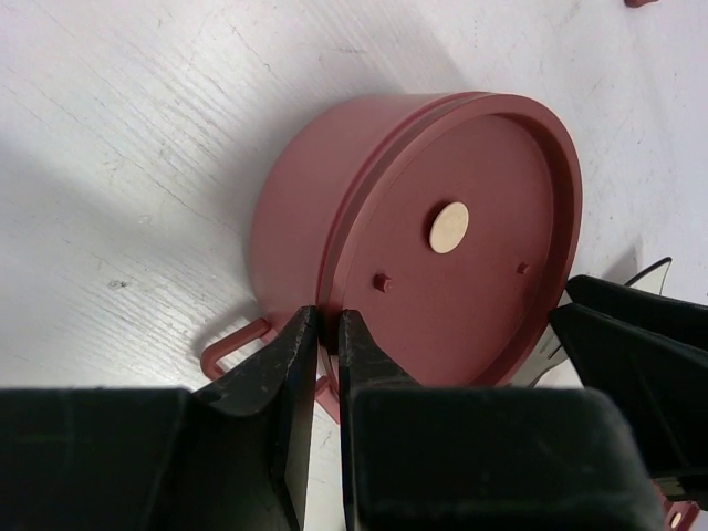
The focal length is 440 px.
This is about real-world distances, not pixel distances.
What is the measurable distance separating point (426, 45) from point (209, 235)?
0.143 metres

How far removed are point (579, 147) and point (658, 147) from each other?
4.59 inches

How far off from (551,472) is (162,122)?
17.6cm

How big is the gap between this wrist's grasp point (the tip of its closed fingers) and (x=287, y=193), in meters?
0.056

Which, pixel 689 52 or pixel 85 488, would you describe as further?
pixel 689 52

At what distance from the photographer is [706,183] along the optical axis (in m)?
0.435

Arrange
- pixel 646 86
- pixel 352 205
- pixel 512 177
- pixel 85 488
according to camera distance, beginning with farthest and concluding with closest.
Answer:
pixel 646 86 > pixel 512 177 > pixel 352 205 > pixel 85 488

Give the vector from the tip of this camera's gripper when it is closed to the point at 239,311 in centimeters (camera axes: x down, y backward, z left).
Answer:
(0.3, -5.9, 4.6)

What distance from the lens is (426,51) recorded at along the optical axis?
219 mm

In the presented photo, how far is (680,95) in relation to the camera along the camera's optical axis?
360 millimetres

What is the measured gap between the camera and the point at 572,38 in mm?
272

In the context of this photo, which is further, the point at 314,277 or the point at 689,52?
the point at 689,52

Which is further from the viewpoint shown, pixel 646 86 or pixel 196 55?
pixel 646 86

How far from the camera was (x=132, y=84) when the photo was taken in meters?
0.158

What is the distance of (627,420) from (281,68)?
0.723 feet

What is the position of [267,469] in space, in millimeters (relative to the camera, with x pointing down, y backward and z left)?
(27, -58, 11)

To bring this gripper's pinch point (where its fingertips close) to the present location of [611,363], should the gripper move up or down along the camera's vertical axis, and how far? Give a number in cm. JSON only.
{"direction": "down", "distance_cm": 2.6}

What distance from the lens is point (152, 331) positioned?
7.48 inches

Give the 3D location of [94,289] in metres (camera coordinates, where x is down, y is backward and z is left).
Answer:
(0.008, -0.173, 0.101)

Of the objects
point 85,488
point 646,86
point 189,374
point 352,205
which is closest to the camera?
point 85,488

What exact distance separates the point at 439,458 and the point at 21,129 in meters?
0.175

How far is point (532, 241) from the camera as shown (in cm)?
20.6

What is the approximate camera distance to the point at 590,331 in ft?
0.653

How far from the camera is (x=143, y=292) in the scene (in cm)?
18.3

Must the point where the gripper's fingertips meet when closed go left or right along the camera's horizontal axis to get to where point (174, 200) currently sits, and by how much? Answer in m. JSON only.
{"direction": "left", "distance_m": 0.065}

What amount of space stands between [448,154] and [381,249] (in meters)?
0.043

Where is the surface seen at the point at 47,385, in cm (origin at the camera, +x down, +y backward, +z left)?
(4.7, -17.5, 12.1)
